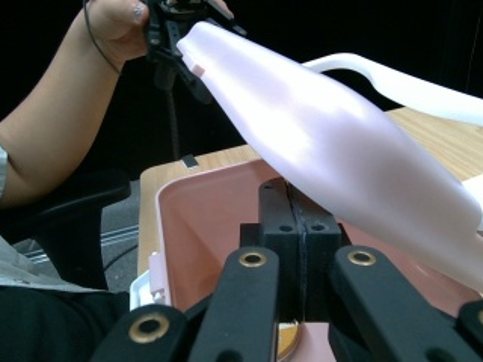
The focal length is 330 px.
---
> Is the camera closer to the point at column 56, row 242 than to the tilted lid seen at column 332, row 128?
nope
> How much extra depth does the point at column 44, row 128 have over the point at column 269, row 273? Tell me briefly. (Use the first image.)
Depth difference is 334 mm.
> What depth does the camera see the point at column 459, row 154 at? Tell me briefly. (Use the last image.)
Depth: 490 mm.
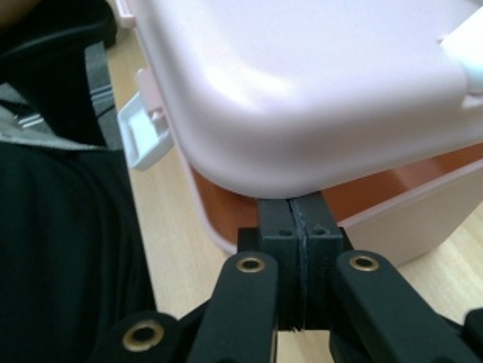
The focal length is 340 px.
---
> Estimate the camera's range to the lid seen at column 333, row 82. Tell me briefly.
I'd say 78 mm.
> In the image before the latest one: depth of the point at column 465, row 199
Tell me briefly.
91 mm.
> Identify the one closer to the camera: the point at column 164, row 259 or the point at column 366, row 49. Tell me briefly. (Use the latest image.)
The point at column 366, row 49 is closer to the camera.
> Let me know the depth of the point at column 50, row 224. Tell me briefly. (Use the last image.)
The point at column 50, row 224 sits about 282 mm away.
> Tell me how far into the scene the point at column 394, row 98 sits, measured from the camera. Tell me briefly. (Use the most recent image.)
Maybe 78 mm.
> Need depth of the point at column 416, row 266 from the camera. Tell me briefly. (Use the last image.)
It's about 227 mm away.
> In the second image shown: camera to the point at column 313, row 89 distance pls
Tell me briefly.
Roughly 76 mm.
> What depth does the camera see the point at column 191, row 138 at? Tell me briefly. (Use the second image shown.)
Looks like 90 mm.
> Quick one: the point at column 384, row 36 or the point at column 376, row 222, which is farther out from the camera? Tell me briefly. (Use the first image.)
The point at column 384, row 36 is deeper.
